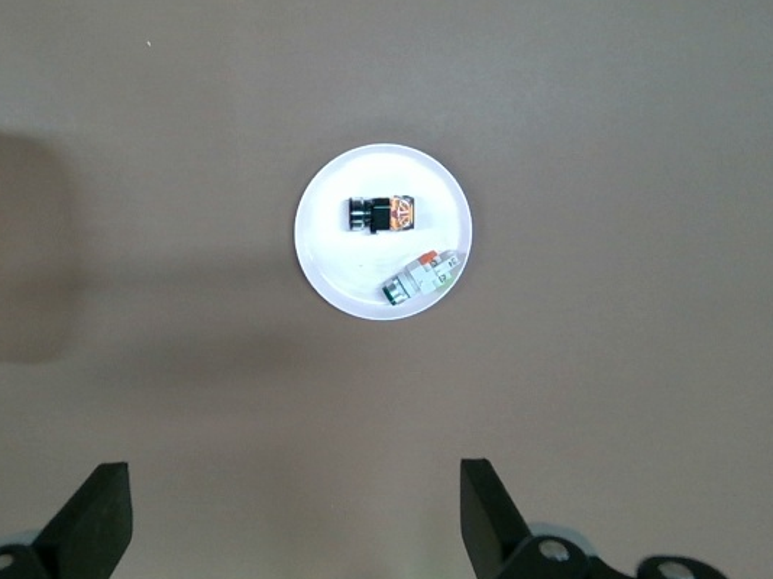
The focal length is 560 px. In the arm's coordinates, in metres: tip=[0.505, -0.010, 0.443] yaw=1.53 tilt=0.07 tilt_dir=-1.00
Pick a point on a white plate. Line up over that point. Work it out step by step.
White plate: at (346, 264)
Spot straight below the gripper: (342, 257)
Offset right in the picture ≈ 0.004 m
Offset up in the picture ≈ -0.008 m
Picture right, in the arm's axes = (cos(yaw), sin(yaw)) = (cos(1.53), sin(1.53)) = (0.041, 0.999)
Picture up, in the arm's axes = (-sin(yaw), cos(yaw)) = (-0.999, 0.041)
Move = offset right × picture right + offset up × picture up = 0.004 × (0.041, 0.999) + (-0.008) × (-0.999, 0.041) = (0.008, 0.004) m
Target = tip + move = (0.505, -0.010) + (0.008, 0.004) = (0.513, -0.006) m
Distance to move = √(0.008² + 0.004²) = 0.009 m
Lined up already (within 0.02 m)? 0.009 < 0.02, so yes
